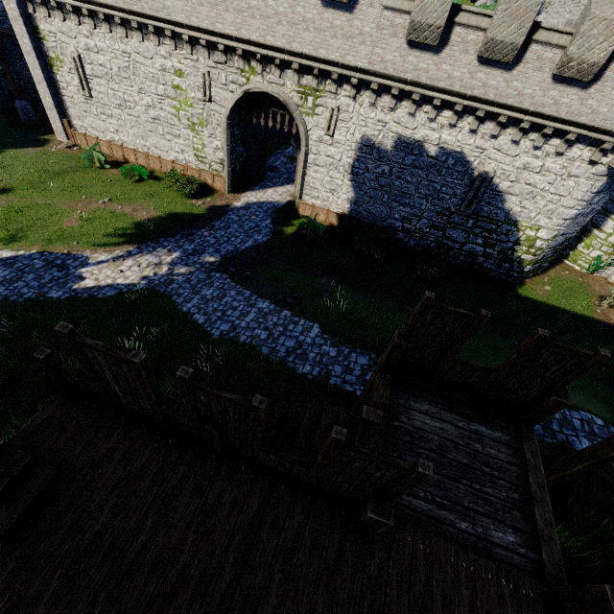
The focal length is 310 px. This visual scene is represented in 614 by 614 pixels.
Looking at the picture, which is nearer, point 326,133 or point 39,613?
point 39,613

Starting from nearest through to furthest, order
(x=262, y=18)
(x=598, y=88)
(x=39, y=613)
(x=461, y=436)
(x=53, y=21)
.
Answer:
1. (x=39, y=613)
2. (x=461, y=436)
3. (x=598, y=88)
4. (x=262, y=18)
5. (x=53, y=21)

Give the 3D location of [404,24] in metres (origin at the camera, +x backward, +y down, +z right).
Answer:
(-12.73, -11.71, 4.04)

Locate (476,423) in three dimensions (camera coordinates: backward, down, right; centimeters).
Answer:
(-627, 238, 346)

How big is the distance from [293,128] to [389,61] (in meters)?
6.11

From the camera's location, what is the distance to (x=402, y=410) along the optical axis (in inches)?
245

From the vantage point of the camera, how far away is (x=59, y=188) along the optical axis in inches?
728

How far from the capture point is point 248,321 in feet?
41.7

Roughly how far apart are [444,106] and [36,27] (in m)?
23.7

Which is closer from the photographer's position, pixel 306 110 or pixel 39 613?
pixel 39 613

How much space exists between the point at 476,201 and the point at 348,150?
7.49 m

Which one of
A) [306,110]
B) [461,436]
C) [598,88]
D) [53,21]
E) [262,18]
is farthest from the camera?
[53,21]

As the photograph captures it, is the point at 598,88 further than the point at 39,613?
Yes

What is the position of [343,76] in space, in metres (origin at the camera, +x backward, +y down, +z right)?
(-14.90, -11.20, 1.79)

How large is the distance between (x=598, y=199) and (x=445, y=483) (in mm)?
18320

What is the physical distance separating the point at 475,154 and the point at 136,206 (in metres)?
18.9

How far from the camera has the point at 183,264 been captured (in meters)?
15.6

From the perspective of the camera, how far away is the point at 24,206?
16.8m

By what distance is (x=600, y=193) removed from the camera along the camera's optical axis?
603 inches

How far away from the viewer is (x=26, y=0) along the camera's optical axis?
17.0m

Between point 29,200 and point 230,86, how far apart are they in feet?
42.5

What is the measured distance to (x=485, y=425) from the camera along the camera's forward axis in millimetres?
6277

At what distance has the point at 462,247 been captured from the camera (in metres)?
18.6
